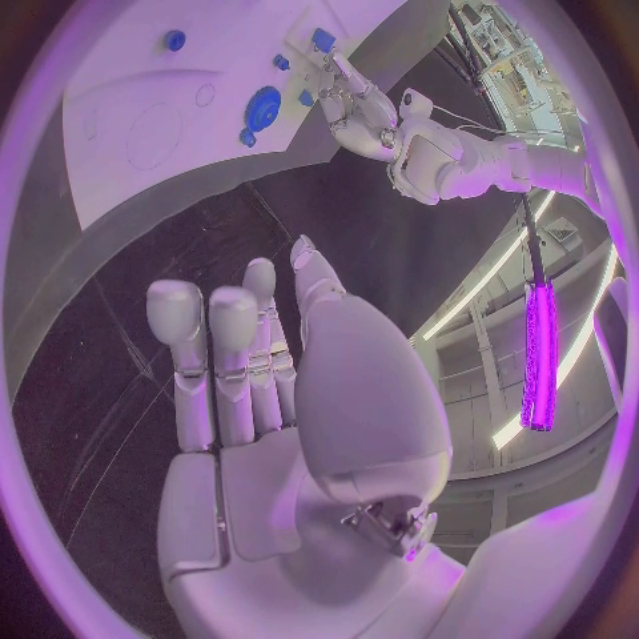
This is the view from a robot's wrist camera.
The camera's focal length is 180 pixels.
- 3D dist the point at (203, 160) to the point at (390, 245): 40.0 inches
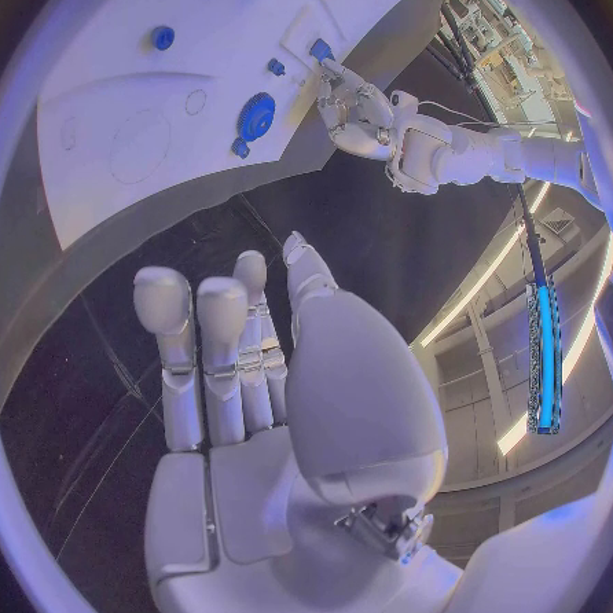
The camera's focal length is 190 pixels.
- 3D dist the point at (140, 353) to the point at (463, 327): 132.5 inches
